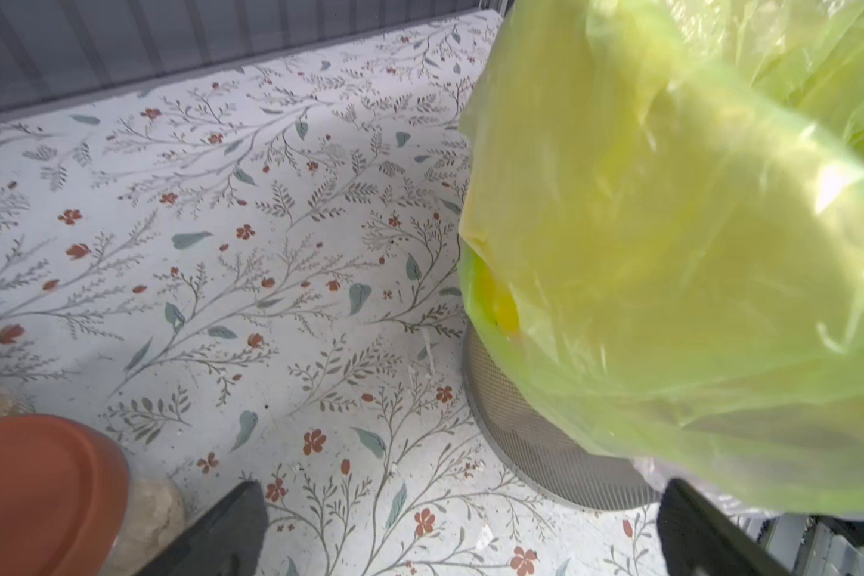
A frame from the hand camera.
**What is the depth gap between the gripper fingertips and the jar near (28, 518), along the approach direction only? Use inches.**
About 1.5 in.

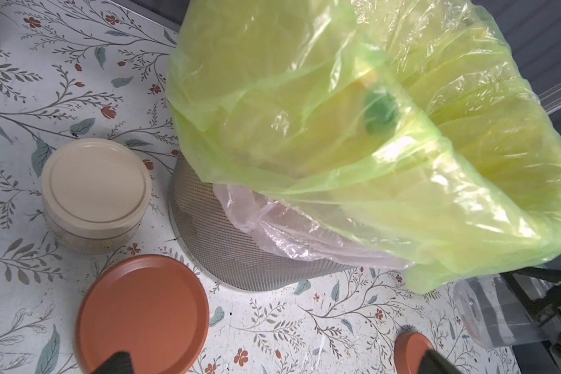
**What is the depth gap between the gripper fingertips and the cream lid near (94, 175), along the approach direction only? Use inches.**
About 6.3 in.

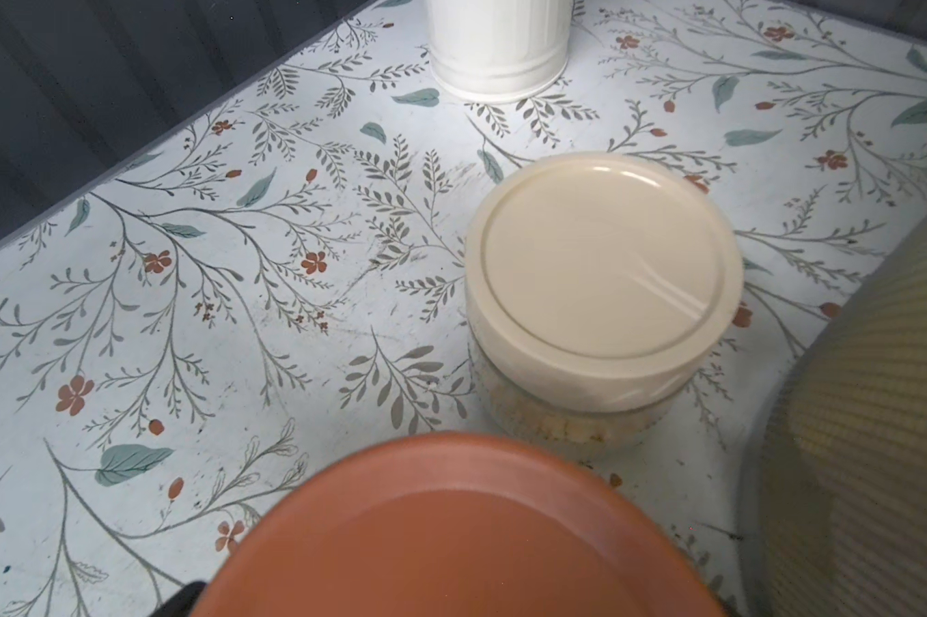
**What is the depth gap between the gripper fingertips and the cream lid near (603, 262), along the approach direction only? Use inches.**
About 2.6 in.

